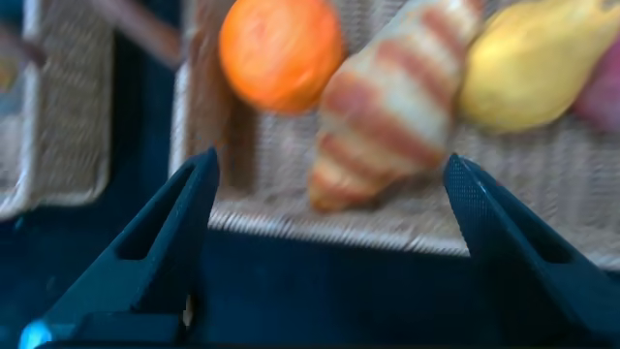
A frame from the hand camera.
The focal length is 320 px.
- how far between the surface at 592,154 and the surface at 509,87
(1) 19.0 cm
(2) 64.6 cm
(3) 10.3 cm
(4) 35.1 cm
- (3)
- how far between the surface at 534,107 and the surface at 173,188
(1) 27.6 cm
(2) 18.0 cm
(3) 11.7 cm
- (2)
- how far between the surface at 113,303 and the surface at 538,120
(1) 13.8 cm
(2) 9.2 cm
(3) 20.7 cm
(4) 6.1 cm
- (3)
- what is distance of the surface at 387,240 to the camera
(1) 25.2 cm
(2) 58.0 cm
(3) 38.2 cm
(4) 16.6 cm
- (4)
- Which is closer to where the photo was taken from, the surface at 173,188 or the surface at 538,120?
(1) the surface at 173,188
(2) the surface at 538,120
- (1)
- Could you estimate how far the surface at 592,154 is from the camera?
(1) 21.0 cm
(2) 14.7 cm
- (1)
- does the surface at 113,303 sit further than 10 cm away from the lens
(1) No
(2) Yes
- (1)
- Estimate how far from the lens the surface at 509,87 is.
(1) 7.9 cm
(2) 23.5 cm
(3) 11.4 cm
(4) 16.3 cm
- (4)
